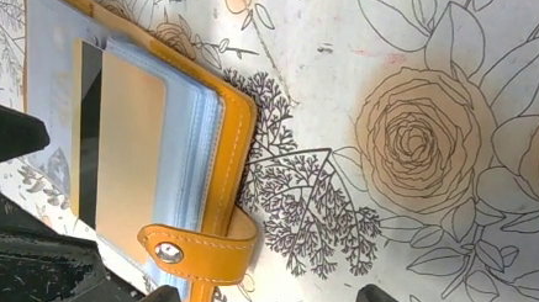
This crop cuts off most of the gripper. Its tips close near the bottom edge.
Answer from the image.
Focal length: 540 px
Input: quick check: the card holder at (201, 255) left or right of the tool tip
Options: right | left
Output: left
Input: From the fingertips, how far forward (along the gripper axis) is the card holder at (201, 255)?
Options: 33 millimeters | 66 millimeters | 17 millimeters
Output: 33 millimeters
